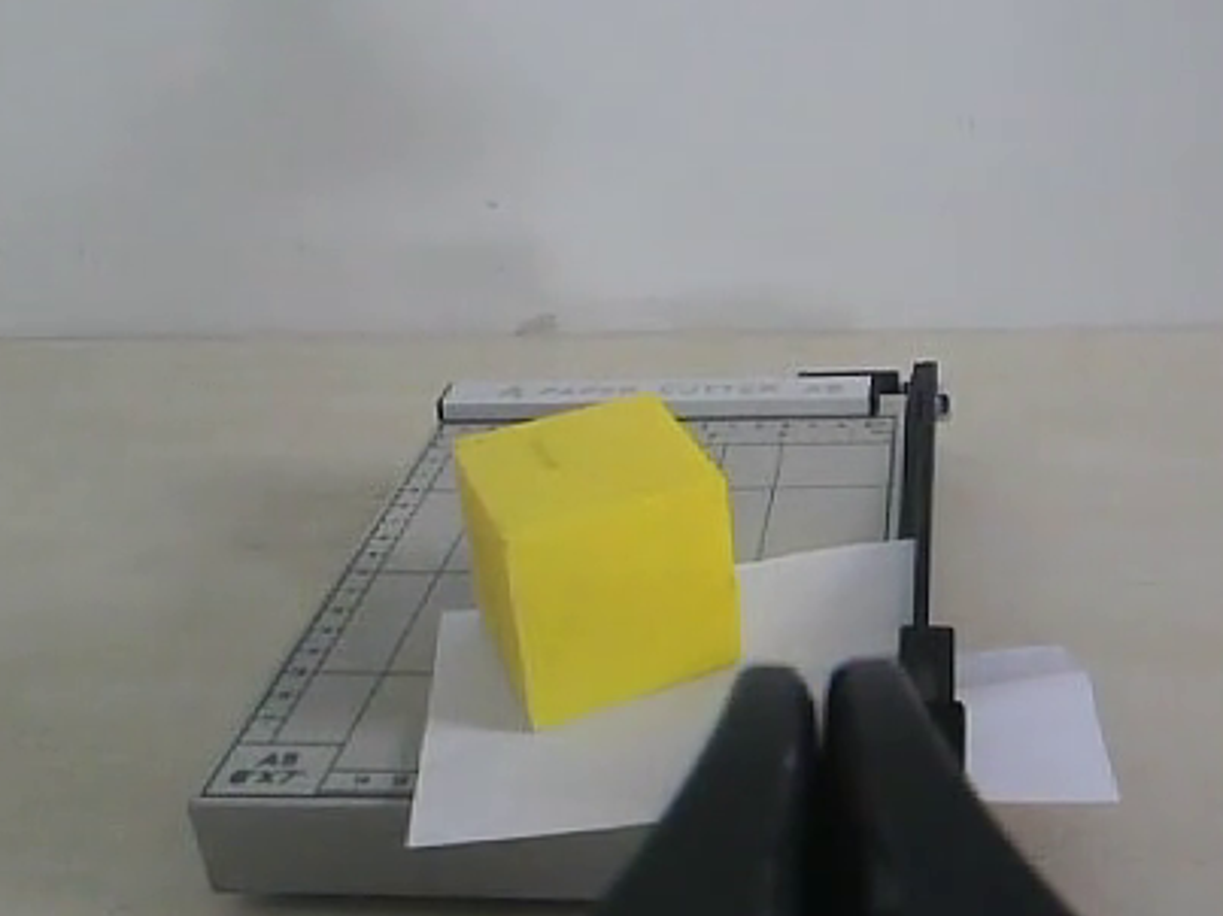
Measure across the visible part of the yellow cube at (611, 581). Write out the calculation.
Actual size ≈ 8.3 cm
Edges: (569, 410), (639, 696)
Apparent size = √((639 - 569)² + (696 - 410)²) = 294 px
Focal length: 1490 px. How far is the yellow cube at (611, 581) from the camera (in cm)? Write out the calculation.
Distance from the camera = focal length · actual size / apparent size = 1490 · 8.3 / 294 = 42.1 cm
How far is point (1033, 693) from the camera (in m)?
0.41
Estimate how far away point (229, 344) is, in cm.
74.0
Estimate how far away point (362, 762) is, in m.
0.39
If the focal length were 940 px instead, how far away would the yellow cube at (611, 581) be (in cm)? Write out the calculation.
Distance from the camera = focal length · actual size / apparent size = 940 · 8.3 / 294 = 26.5 cm
